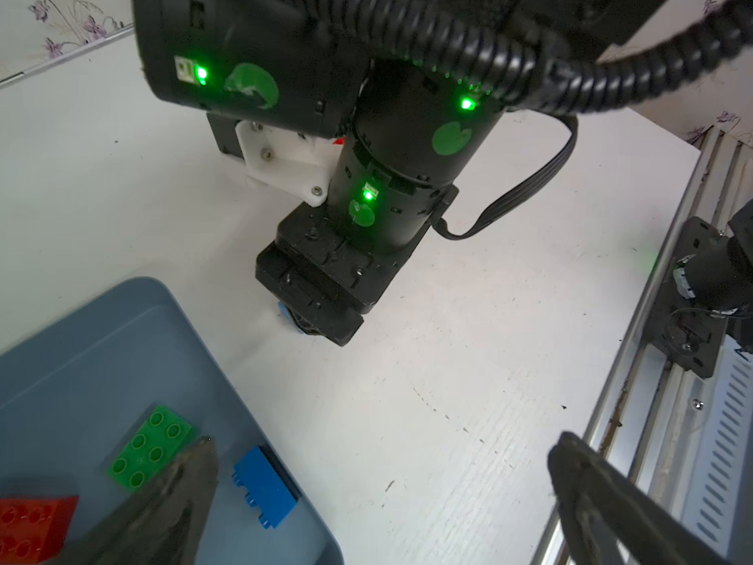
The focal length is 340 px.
Were the green brick located at <163, 436> exchanged with an item placed at the very middle of the picture, in which direction, right or left, would the green brick located at <163, 436> be carried?
1) left 2) right
-> 2)
Is the strip of image to the left of the green brick located at <163, 436> wider than the strip to its right?
1) yes 2) no
-> 2)
